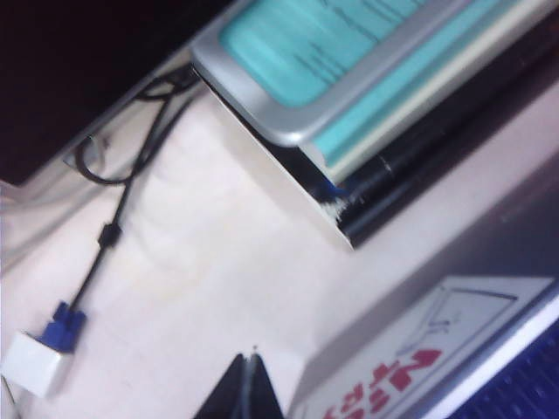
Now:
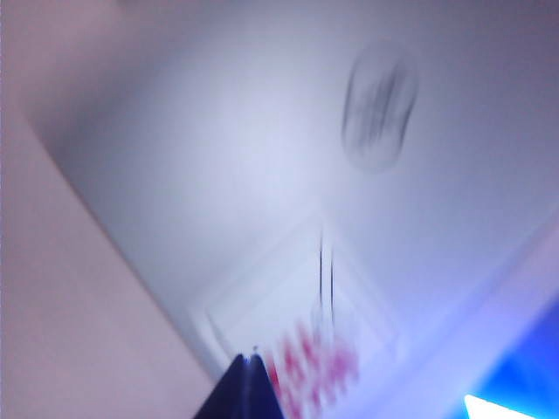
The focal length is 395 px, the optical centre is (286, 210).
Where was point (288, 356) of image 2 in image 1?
out of view
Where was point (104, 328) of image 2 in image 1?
out of view
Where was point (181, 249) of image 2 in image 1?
out of view
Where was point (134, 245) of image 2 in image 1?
out of view
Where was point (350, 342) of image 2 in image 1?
out of view
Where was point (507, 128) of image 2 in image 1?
out of view
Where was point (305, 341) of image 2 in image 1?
out of view
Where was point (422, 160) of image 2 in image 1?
out of view
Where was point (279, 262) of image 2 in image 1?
out of view
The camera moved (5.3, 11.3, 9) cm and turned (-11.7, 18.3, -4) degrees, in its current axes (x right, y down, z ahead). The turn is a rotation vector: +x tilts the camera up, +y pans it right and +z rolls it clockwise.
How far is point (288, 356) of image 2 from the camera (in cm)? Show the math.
In image 1: out of view, so can't triangulate
Depth ≈ 21.4 cm
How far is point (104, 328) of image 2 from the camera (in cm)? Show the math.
In image 1: out of view, so can't triangulate
Depth ≈ 22.0 cm
